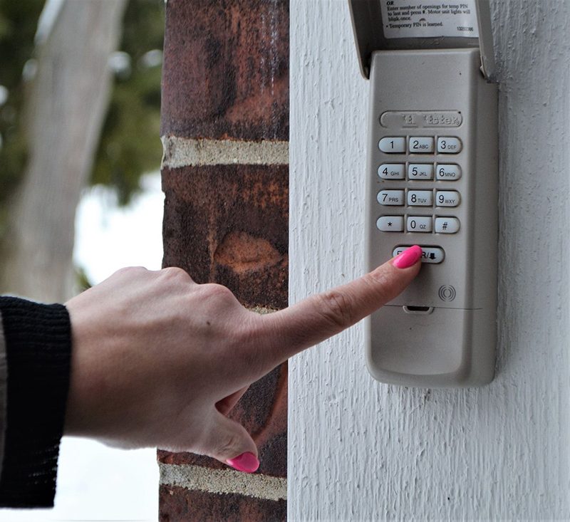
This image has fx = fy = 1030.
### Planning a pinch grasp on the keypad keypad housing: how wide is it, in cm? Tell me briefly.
About 4.9 centimeters.

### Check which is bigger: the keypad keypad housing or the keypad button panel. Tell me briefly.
I'd go with the keypad keypad housing.

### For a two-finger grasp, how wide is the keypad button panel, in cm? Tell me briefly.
3.2 centimeters, roughly.

